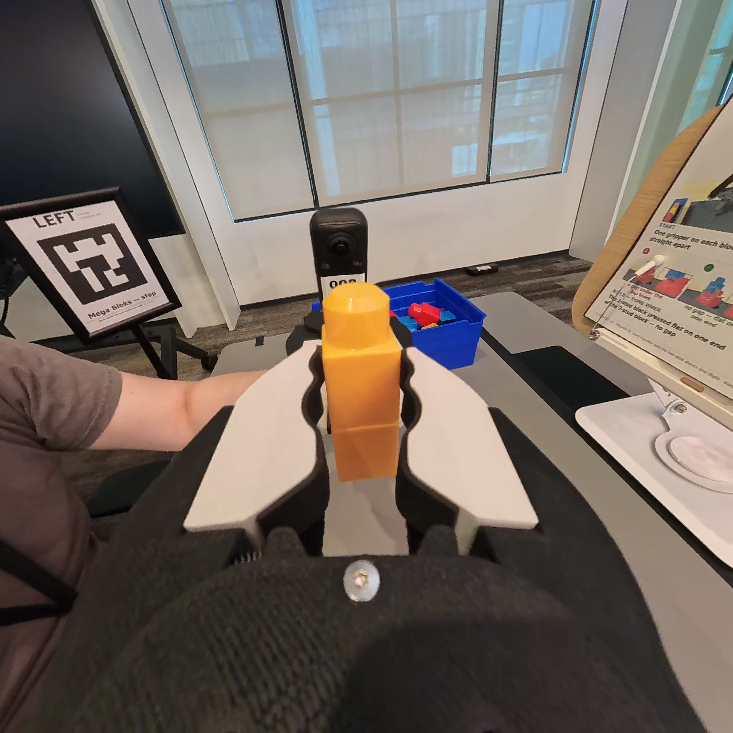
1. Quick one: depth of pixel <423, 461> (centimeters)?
8 centimeters or so.
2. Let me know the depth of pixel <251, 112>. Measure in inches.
Depth: 89 inches.
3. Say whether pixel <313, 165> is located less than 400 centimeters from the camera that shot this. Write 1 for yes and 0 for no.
1
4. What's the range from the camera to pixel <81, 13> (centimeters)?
Somewhere near 90 centimeters.
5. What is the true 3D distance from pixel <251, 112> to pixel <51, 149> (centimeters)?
roughly 167 centimeters
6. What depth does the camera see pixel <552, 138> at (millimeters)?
Roughly 2669 millimeters from the viewpoint.
